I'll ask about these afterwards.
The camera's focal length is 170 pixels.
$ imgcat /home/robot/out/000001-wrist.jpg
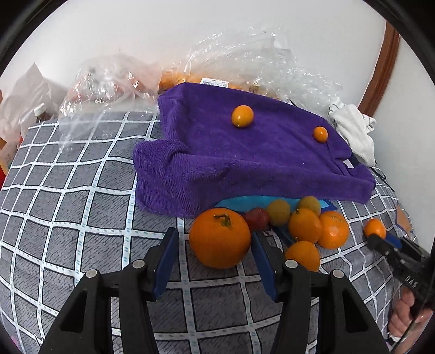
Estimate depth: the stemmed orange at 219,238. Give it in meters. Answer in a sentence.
That's 0.097 metres.
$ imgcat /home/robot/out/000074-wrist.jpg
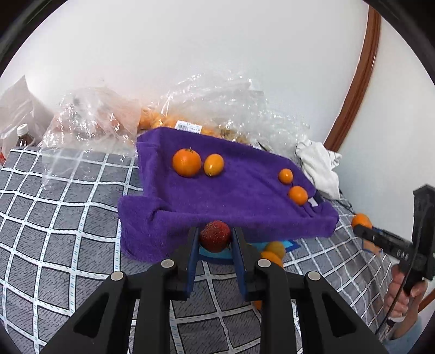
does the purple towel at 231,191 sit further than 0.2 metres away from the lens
Yes
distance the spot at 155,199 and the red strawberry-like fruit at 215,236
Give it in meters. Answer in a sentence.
I'd say 0.064 metres.
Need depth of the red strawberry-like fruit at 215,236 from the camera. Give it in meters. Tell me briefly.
Somewhere near 0.111 metres.
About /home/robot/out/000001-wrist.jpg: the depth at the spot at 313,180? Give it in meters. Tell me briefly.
Somewhere near 0.154 metres.
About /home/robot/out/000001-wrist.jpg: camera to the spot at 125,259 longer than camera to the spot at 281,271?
Yes
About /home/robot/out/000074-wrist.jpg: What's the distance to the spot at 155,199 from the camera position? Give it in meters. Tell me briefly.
Maybe 0.141 metres.
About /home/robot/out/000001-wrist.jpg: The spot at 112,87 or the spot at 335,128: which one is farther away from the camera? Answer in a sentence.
That would be the spot at 335,128.
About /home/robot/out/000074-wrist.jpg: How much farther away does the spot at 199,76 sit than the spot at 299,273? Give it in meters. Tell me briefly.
Approximately 0.151 metres.
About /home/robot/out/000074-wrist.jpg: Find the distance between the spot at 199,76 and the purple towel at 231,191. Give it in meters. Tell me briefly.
Somewhere around 0.286 metres.
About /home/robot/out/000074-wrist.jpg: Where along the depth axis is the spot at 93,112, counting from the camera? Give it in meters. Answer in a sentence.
I'd say 0.209 metres.
